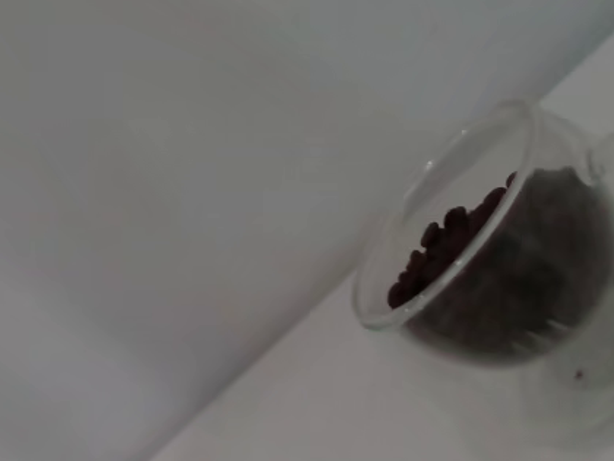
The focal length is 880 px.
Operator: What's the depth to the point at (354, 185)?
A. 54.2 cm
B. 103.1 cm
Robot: A
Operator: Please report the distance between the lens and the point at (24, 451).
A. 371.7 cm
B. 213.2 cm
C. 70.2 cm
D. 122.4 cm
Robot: C
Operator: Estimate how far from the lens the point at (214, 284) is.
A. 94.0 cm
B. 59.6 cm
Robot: B
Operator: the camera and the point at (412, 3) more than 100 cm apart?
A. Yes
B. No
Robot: B
